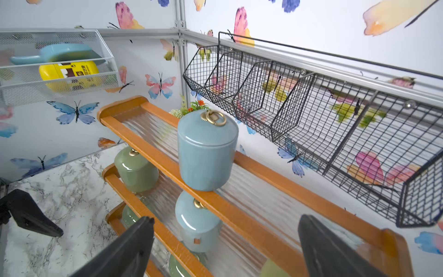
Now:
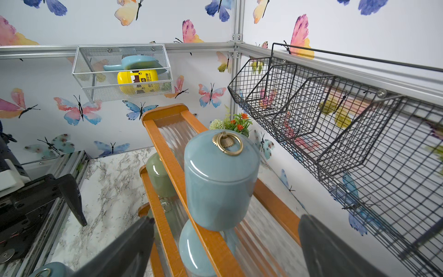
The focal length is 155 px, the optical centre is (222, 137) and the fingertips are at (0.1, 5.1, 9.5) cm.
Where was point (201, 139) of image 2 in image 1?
[190, 118]
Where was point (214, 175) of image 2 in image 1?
[208, 142]
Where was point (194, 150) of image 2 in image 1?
[186, 127]
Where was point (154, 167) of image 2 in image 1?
[123, 164]
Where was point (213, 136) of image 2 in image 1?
[201, 115]
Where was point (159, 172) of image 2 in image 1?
[131, 167]
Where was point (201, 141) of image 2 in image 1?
[191, 119]
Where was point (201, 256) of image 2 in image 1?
[200, 218]
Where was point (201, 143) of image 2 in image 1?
[192, 120]
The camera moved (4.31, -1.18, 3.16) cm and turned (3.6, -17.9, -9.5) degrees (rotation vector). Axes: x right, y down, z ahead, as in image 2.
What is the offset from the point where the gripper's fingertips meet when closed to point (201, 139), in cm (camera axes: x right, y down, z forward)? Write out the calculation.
Match in image 1: (190, 118)
Lens distortion: small
Corrected for the turn = (190, 118) rotated by (-3.6, 17.9, 9.5) degrees = (241, 127)
Parallax in x = 241 - 201 = 40 px
Pixels from centre = 241 - 222 = 19 px
Depth = (focal length * move right - pixels from centre * move ahead) / parallax = (155 * 4.31 - 19 * 3.16) / 40 = (668.05 - 60.04) / 40 = 608.01 / 40 = 15.2 cm
Right of the camera = (x - centre x) * depth / focal length = (201 - 222) * 15.2 / 155 = -2.1 cm
Down from the camera = (y - centre y) * depth / focal length = (139 - 137) * 15.2 / 155 = 0.2 cm
From the fingertips = (right, down, depth) - fingertips = (-2.1, 0.2, 15.2) - (0.1, 5.1, 9.5) = (-2.2, -4.9, 5.7) cm
Between the fingers? no
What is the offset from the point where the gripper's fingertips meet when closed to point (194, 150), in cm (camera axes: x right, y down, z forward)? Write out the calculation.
Match in image 1: (186, 127)
Lens distortion: small
Corrected for the turn = (186, 127) rotated by (-3.6, 17.9, 9.5) degrees = (236, 135)
Parallax in x = 236 - 194 = 42 px
Pixels from centre = 236 - 222 = 14 px
Depth = (focal length * move right - pixels from centre * move ahead) / parallax = (155 * 4.31 - 14 * 3.16) / 42 = (668.05 - 44.24) / 42 = 623.81 / 42 = 14.9 cm
Right of the camera = (x - centre x) * depth / focal length = (194 - 222) * 14.9 / 155 = -2.7 cm
Down from the camera = (y - centre y) * depth / focal length = (150 - 137) * 14.9 / 155 = 1.2 cm
From the fingertips = (right, down, depth) - fingertips = (-2.7, 1.2, 14.9) - (0.1, 5.1, 9.5) = (-2.8, -3.9, 5.4) cm
Between the fingers? no
